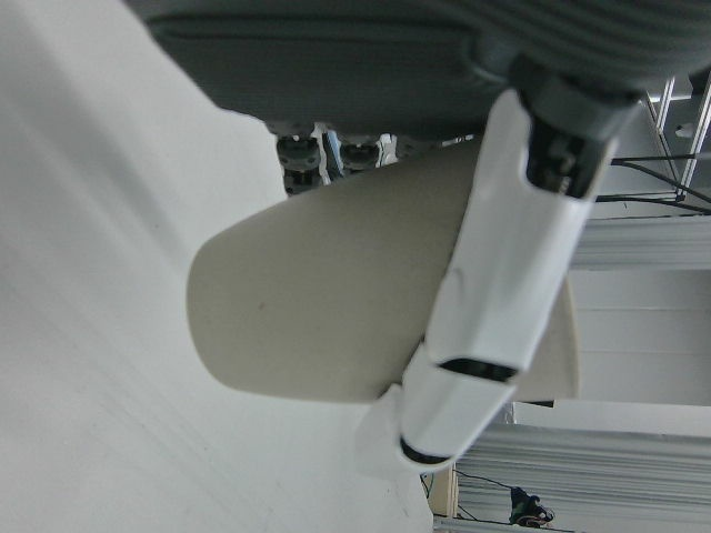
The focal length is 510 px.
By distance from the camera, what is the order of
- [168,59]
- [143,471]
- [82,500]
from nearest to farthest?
[82,500] < [143,471] < [168,59]

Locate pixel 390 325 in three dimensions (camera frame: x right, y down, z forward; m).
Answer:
(0.007, 0.013, 0.109)

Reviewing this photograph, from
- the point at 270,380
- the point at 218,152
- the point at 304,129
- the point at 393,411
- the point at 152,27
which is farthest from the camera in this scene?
the point at 218,152

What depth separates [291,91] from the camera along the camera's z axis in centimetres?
8.6

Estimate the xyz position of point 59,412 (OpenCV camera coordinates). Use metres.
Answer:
(-0.151, 0.075, 0.260)

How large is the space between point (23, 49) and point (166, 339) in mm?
184

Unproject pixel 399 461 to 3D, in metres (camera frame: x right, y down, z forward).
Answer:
(0.009, 0.041, 0.107)

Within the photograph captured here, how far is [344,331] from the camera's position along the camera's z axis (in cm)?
11.3

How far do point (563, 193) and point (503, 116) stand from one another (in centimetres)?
1.4

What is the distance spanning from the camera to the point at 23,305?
241 millimetres

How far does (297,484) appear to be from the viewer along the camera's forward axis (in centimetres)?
55.1

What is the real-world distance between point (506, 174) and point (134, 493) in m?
0.322

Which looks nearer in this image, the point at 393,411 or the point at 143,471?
the point at 393,411

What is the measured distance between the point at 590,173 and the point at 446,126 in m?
0.030

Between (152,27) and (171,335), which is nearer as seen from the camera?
(152,27)

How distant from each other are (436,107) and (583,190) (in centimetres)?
2.9

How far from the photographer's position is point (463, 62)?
0.075m

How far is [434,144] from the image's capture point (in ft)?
0.455

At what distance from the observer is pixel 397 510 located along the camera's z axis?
3.472 feet

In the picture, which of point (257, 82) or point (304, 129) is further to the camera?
point (304, 129)

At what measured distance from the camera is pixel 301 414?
0.566m

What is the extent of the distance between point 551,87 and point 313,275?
6.5 centimetres

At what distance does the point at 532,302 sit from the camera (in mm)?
81
